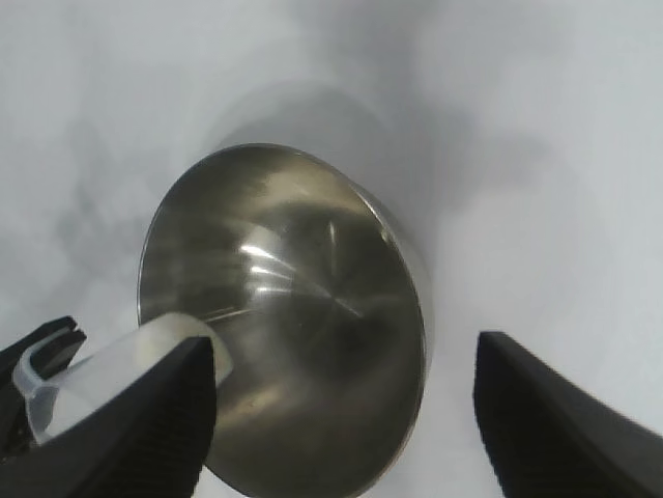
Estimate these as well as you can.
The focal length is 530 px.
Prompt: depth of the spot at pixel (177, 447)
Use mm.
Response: Depth: 97 millimetres.

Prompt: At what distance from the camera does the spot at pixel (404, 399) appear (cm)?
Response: That's 30.4 centimetres.

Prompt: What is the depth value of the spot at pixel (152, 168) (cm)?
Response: That's 43.7 centimetres.

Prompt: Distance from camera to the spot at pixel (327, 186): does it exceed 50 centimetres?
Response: No.

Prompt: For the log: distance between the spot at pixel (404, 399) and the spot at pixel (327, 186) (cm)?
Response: Best guess: 13.7 centimetres.

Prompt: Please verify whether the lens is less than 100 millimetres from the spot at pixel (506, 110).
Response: No.

